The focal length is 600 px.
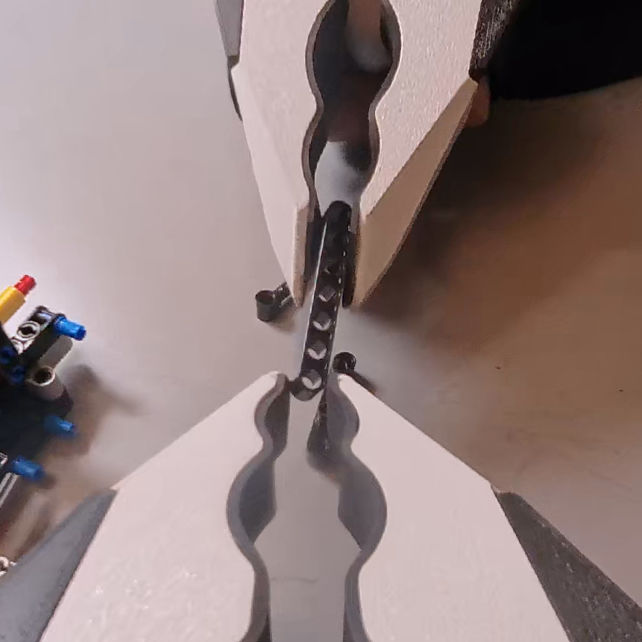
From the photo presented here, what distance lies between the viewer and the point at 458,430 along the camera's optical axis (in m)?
0.187

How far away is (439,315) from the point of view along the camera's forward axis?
0.219 m

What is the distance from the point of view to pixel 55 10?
0.348 meters

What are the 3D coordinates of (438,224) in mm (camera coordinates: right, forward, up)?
(47, 249, 33)

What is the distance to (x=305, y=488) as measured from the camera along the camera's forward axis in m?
0.173

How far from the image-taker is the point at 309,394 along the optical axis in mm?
149

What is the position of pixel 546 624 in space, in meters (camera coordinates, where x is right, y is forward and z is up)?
(0.028, 0.068, -0.038)

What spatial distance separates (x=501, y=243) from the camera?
0.798ft

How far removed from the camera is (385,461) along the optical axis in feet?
0.328

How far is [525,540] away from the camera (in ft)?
0.271

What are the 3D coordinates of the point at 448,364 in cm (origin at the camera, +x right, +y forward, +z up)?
(4.4, 20.4, -1.8)

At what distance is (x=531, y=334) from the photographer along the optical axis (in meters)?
0.214
